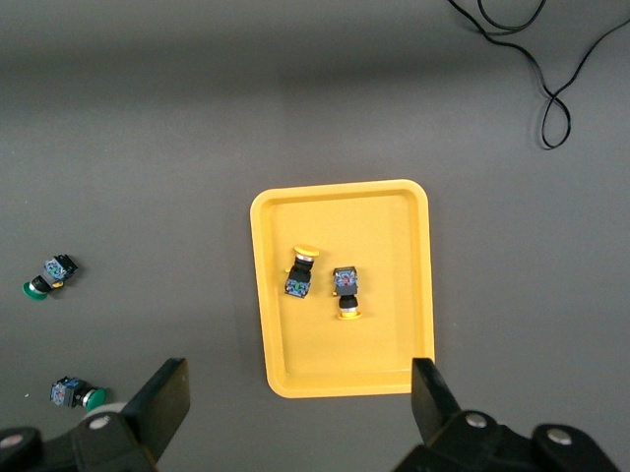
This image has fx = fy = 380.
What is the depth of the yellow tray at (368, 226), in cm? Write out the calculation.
Real size ≈ 33.5 cm
Edge pixels: (338, 185), (348, 395)
Size in pixels = √((348 - 338)² + (395 - 185)²) = 210 px
Distance from the camera = focal length · real size / size in pixels = 380 · 33.5 / 210 = 60.6 cm
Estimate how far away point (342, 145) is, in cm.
58.7
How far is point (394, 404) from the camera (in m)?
0.631
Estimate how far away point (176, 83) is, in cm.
59.2
